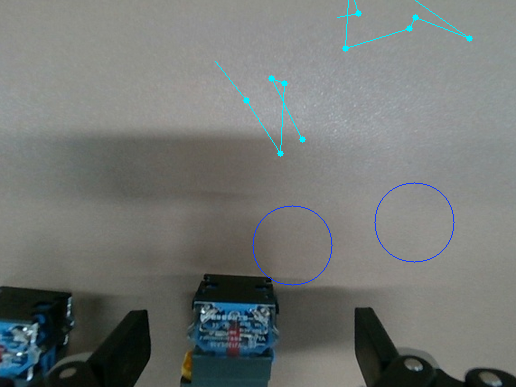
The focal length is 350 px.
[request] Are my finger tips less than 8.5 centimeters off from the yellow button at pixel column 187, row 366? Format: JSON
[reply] {"value": true}
